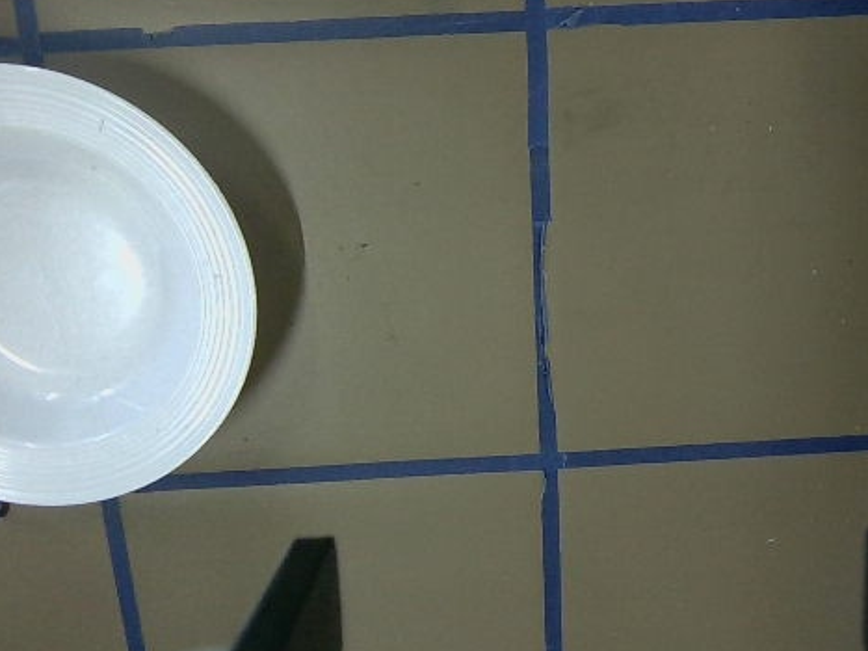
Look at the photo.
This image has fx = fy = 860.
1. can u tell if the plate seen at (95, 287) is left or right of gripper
left
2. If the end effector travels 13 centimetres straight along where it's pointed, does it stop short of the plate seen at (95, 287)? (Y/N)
Y
